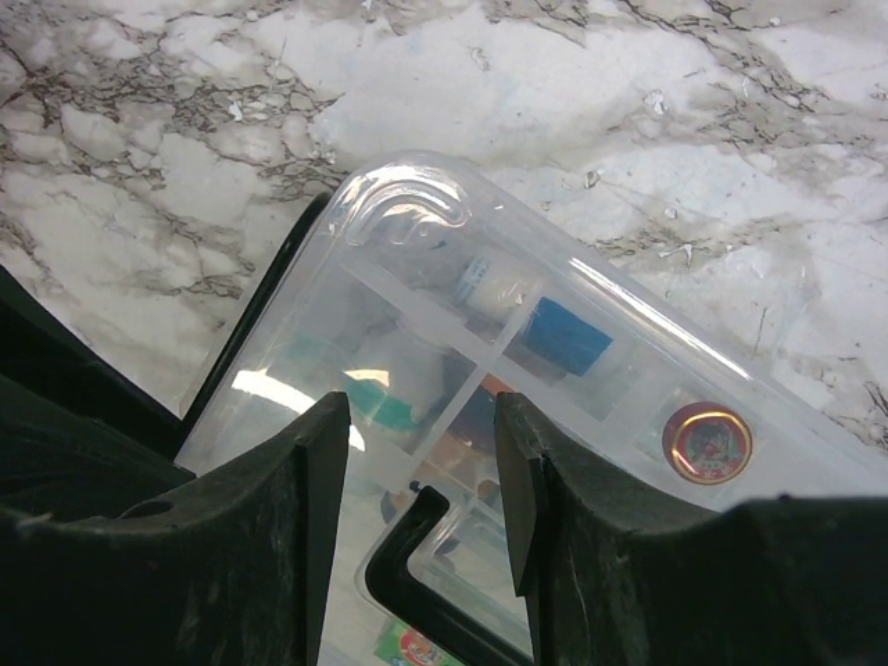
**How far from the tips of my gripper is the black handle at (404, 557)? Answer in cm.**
roughly 5 centimeters

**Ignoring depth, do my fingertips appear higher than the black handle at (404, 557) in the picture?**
yes

